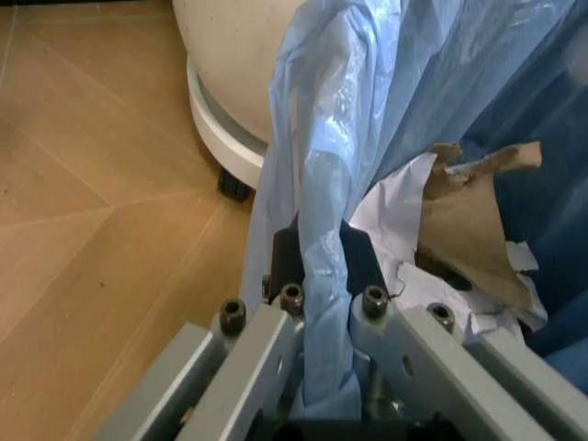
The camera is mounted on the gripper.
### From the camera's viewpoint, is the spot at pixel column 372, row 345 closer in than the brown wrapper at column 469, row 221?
yes

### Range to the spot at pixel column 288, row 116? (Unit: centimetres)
13.0

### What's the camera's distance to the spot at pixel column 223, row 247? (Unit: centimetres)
49.5

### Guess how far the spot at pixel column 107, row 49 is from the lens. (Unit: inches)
25.3

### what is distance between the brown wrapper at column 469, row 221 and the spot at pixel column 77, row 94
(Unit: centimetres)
68.7

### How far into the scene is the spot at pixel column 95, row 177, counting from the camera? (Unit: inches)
20.1

